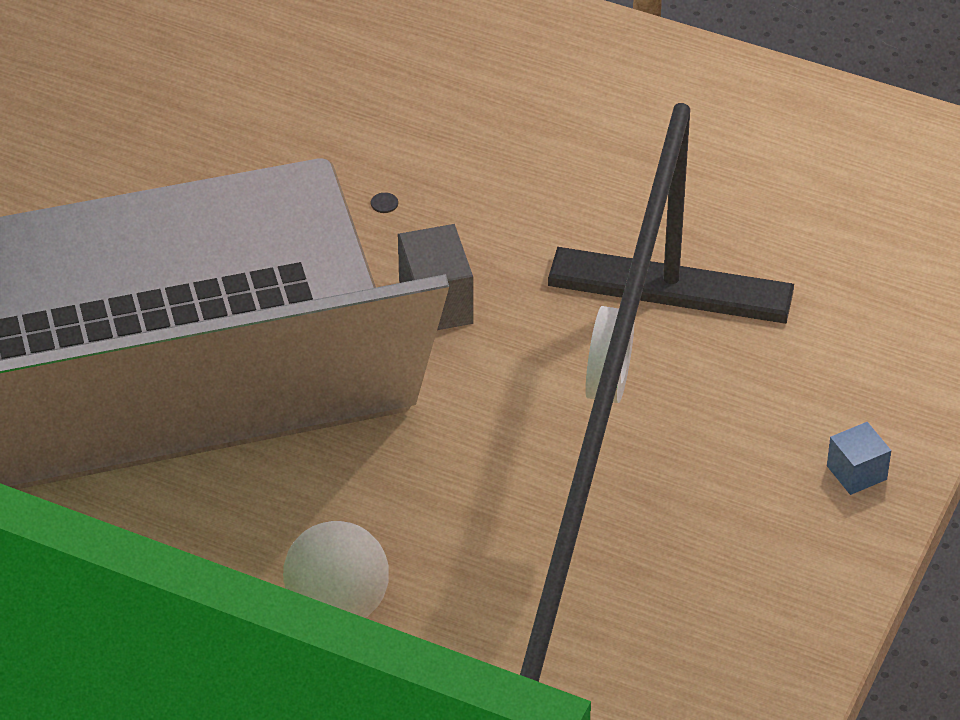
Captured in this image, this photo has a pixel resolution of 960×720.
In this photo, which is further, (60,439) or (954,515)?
(954,515)

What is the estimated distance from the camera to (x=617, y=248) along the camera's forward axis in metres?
2.077

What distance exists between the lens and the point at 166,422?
6.164 feet

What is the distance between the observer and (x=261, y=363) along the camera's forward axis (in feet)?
5.959

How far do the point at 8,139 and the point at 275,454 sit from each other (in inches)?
13.98

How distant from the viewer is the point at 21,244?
6.769 feet

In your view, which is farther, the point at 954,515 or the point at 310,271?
the point at 954,515

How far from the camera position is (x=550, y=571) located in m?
1.670

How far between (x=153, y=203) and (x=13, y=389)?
1.186ft

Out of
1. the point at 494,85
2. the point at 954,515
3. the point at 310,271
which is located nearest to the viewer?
the point at 310,271

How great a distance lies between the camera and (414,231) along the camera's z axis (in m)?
2.023

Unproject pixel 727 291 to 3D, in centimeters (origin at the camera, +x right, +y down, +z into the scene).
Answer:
(16.3, -4.5, 203.2)

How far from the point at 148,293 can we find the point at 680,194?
356 millimetres

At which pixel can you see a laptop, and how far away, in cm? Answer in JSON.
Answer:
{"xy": [206, 363], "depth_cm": 179.2}

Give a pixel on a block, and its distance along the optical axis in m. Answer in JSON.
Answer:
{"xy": [436, 260], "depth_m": 2.004}

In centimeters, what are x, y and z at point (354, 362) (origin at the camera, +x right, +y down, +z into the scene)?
(-7.6, 0.2, 185.7)

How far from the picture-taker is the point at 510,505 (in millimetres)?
1921

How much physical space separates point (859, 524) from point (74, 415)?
19.18 inches

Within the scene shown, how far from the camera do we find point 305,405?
191.4 centimetres
